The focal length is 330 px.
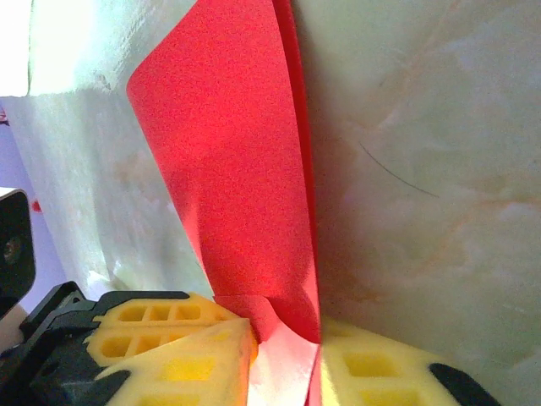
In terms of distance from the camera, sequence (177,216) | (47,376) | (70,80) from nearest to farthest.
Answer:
(47,376) < (177,216) < (70,80)

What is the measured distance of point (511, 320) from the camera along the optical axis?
66mm

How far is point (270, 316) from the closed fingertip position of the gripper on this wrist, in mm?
37

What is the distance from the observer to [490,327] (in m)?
0.069

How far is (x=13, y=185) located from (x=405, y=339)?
0.741 m

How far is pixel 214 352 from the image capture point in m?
0.071

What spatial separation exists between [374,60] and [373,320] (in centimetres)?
6.8

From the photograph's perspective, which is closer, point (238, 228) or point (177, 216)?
point (238, 228)

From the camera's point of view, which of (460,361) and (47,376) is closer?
(460,361)

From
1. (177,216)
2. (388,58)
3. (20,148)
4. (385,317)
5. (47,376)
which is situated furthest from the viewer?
(20,148)

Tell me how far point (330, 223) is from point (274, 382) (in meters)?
0.088

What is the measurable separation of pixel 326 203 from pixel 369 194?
0.56 inches

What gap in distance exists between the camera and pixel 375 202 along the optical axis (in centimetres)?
8.1

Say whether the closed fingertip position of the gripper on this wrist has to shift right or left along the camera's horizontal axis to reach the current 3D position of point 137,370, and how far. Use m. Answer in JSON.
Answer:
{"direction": "left", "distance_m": 0.028}

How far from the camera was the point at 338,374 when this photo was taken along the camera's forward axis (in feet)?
0.202

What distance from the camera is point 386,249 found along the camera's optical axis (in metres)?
0.083

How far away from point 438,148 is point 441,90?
0.45 inches

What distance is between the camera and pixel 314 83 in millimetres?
84

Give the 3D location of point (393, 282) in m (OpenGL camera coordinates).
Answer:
(0.031, -0.020, -0.084)

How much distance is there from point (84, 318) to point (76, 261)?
369 millimetres

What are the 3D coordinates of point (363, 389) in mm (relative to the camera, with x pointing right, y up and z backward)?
(16, -33, -58)

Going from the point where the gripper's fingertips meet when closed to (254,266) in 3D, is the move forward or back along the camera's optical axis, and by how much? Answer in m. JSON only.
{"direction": "forward", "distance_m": 0.033}

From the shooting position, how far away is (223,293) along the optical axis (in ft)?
0.491

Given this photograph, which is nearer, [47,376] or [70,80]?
[47,376]

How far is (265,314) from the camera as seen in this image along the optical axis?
5.16 inches

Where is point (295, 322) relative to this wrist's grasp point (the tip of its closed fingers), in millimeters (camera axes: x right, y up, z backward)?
(6, -6, -25)

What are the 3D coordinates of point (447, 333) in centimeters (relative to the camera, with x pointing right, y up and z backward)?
(4.1, -3.1, -7.7)
